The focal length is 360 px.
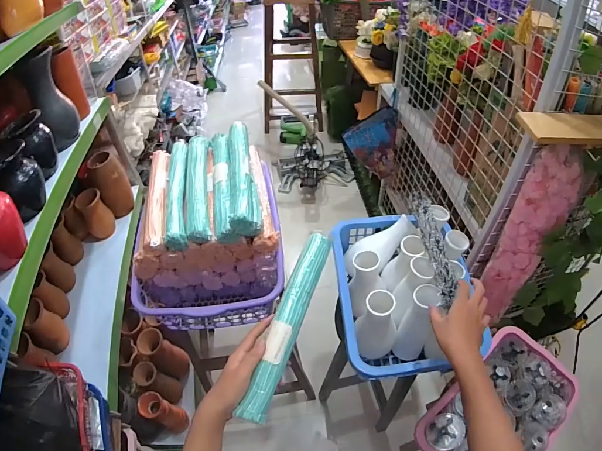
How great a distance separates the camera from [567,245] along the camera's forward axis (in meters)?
0.70

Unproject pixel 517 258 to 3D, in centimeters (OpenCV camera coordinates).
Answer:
(54.2, 8.7, 78.0)

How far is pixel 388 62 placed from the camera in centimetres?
170.5

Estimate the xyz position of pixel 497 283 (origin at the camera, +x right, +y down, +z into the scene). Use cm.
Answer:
(52.3, 15.7, 84.7)

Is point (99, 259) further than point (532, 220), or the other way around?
point (99, 259)

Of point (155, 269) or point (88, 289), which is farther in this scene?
point (88, 289)

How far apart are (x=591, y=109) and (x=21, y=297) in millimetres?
1274

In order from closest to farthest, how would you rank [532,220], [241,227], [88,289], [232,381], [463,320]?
1. [232,381]
2. [463,320]
3. [241,227]
4. [532,220]
5. [88,289]

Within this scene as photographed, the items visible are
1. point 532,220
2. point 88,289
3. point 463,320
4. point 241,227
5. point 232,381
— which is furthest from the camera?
point 88,289

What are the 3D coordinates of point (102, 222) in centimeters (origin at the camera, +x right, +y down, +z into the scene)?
(-66.2, -0.7, 106.4)

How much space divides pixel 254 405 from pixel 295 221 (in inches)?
61.94

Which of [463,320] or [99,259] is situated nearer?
[463,320]

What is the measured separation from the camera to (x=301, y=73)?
4.27 metres

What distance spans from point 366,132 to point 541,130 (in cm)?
103.4

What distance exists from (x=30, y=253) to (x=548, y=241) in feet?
3.80

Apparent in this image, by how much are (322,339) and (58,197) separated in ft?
3.62

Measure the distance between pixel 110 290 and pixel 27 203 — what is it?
0.43 metres

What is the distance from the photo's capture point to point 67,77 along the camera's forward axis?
77.8 centimetres

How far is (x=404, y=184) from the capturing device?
1591 millimetres

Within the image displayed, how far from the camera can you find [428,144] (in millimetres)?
1275

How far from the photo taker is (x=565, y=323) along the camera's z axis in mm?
1141

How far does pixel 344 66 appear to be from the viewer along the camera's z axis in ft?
8.76

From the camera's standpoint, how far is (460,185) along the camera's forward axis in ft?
3.56
